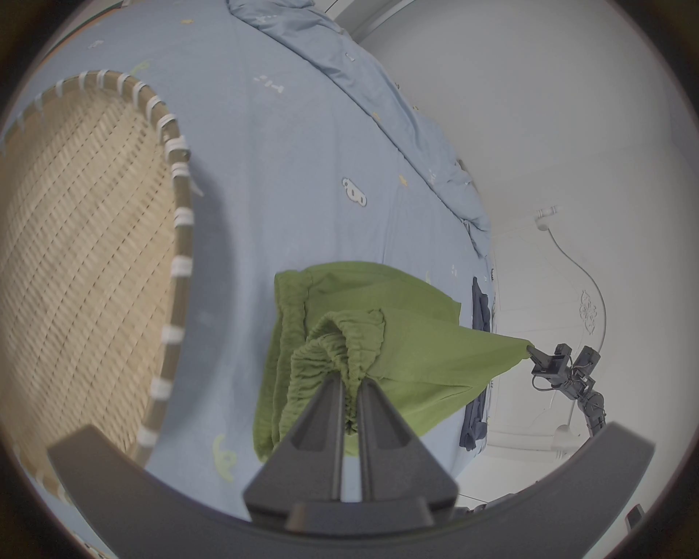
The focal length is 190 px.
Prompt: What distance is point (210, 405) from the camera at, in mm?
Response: about 112 millimeters

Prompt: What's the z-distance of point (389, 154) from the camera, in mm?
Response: about 377 millimeters

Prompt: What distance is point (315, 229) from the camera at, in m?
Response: about 0.212 meters

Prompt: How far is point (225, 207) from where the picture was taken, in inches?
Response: about 5.8 inches

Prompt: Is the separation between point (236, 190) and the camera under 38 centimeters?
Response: yep

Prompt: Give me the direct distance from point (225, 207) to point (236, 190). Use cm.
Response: about 2.3 centimeters

